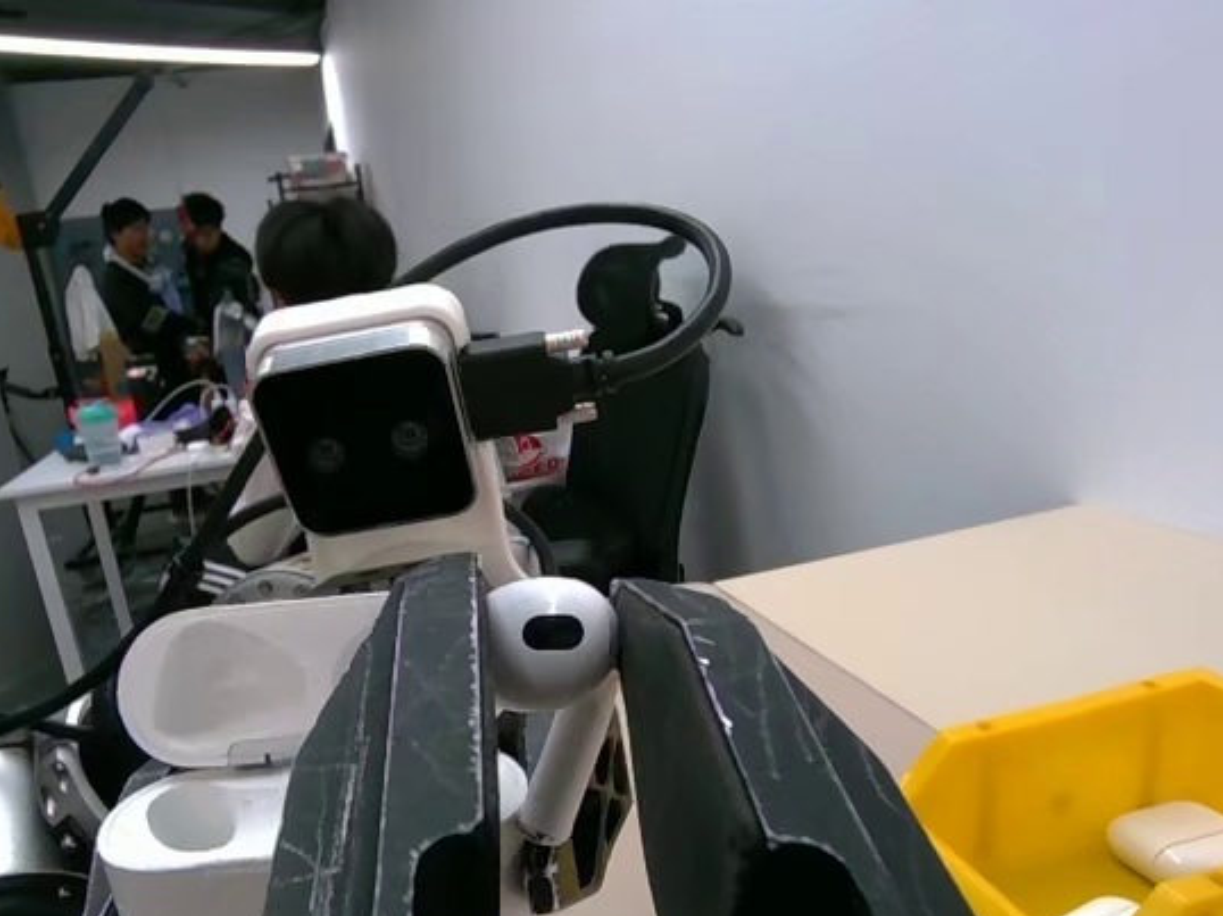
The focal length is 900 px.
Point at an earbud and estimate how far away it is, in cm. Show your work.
Pixel: (553, 626)
Opposite edges: (548, 577), (557, 709)
Apparent span = √((557 − 548)² + (709 − 577)²) = 132 px
Physical span ≈ 1.5 cm
Depth = focal length × physical span ÷ apparent span = 900 × 1.5 ÷ 132 = 10.2 cm
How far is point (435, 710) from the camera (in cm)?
6.8
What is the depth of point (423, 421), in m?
0.18
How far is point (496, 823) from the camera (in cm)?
6.1
